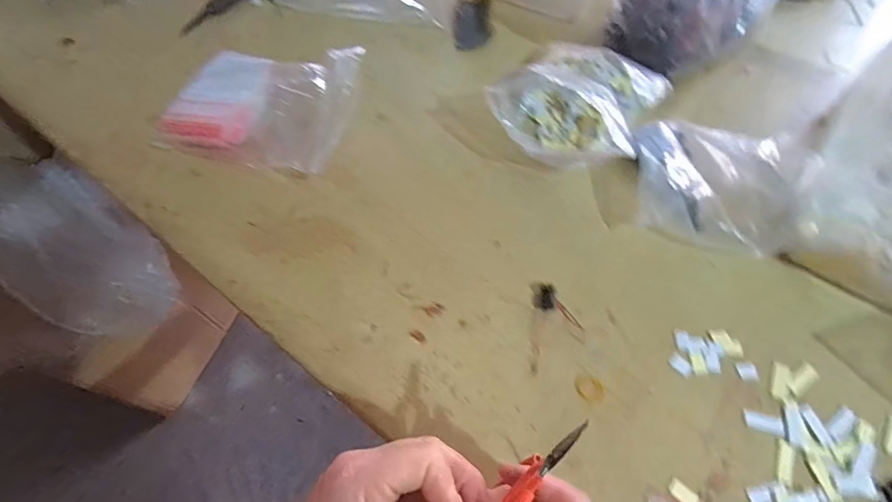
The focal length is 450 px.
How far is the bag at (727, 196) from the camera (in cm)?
40.5
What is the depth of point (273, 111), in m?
0.416
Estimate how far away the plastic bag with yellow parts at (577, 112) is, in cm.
44.4
